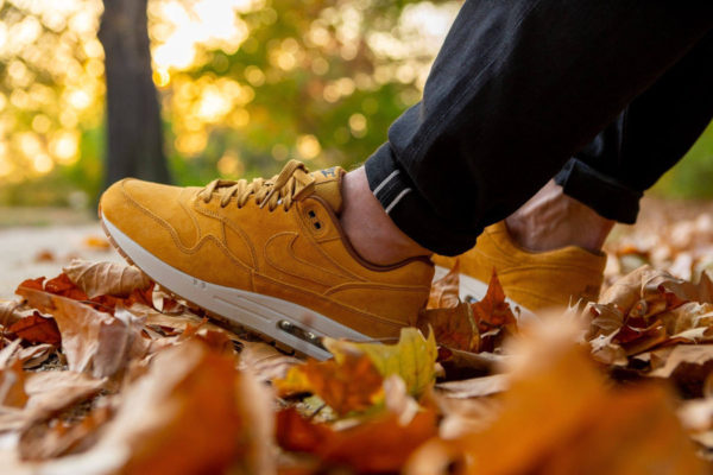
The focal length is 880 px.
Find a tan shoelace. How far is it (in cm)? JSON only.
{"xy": [264, 188], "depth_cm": 77.5}
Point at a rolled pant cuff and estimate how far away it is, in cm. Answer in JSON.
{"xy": [412, 207], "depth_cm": 71.2}
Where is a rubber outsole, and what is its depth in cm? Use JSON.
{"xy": [238, 304], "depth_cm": 75.7}
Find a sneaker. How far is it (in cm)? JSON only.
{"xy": [266, 255], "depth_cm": 75.6}
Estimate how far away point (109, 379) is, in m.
0.619
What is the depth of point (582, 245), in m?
0.862
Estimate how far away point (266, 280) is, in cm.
75.5
